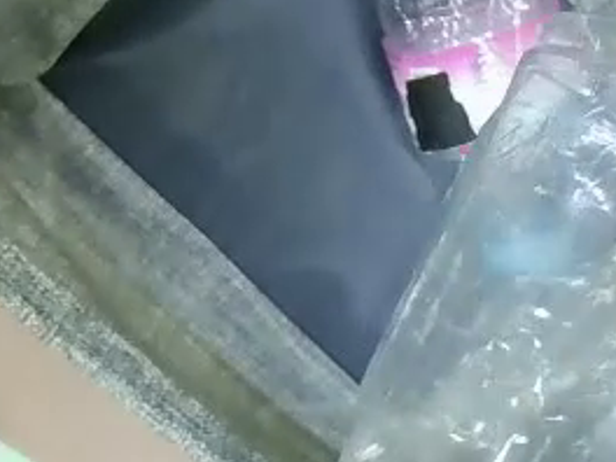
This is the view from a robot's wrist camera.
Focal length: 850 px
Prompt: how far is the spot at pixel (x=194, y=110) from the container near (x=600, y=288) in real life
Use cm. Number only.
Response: 21.8

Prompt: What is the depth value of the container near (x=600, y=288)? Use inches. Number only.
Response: 4.2

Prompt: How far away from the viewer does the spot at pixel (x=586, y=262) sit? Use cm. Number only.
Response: 10.8

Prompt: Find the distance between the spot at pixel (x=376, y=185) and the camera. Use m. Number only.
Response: 0.320

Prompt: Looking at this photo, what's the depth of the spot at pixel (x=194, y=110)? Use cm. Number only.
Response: 30.3

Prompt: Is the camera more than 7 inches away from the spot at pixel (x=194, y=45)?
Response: Yes

